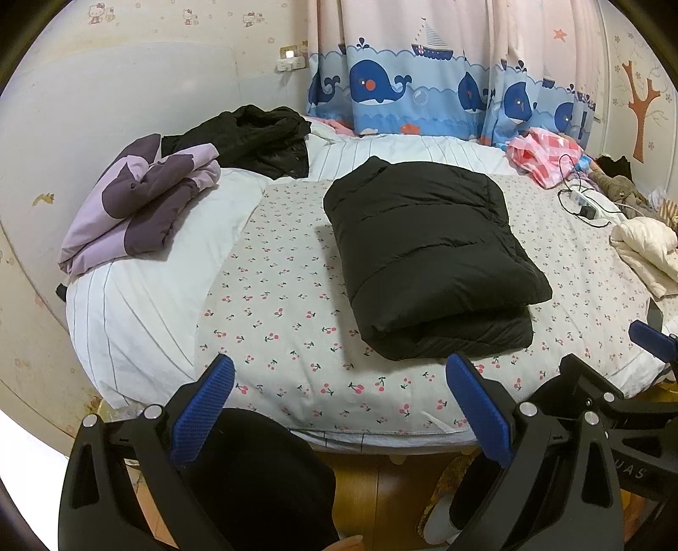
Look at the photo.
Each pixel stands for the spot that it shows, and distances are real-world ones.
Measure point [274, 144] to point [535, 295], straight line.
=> 86.1 centimeters
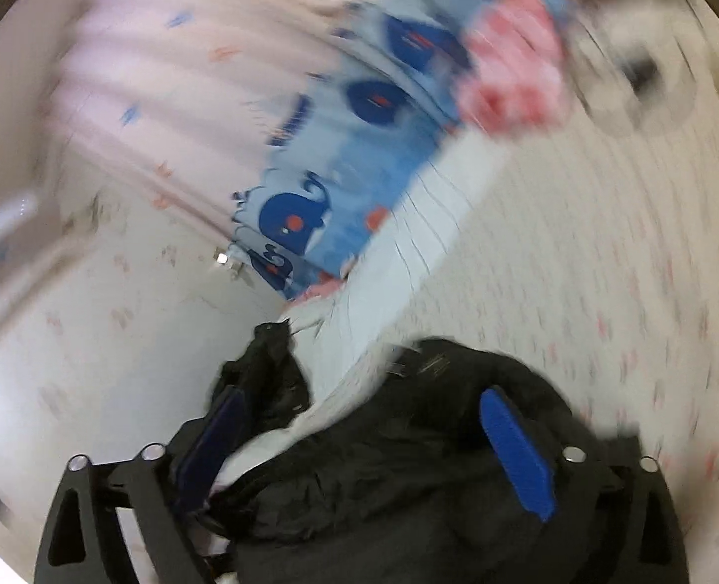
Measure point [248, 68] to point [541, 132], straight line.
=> 92.4 centimeters
